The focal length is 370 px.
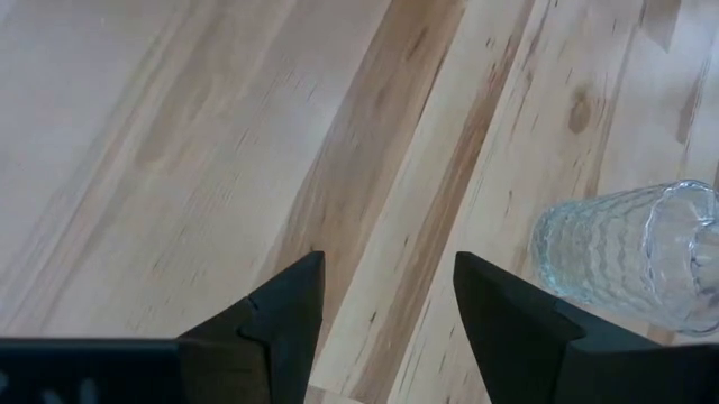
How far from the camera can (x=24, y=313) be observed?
0.138 metres

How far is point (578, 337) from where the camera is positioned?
0.059 meters

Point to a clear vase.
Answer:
(635, 258)

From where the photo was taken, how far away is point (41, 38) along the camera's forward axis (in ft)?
0.479

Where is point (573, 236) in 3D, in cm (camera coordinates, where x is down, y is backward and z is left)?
(1.7, -19.8, -11.6)

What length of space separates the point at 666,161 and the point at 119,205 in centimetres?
36.9

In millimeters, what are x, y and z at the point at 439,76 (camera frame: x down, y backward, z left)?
(-76, -214, -46)

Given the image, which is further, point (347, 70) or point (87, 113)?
point (347, 70)

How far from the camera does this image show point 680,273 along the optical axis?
0.501ft

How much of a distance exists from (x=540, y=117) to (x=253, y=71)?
0.601ft

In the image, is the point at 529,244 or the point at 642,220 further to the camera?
the point at 529,244

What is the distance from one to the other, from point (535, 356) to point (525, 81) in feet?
0.708

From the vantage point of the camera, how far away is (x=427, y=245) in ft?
0.665

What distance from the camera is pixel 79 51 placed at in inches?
5.92

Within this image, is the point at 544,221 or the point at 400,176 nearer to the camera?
the point at 400,176

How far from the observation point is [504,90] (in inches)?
9.08

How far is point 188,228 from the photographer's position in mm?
161

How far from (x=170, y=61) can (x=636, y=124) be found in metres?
0.316
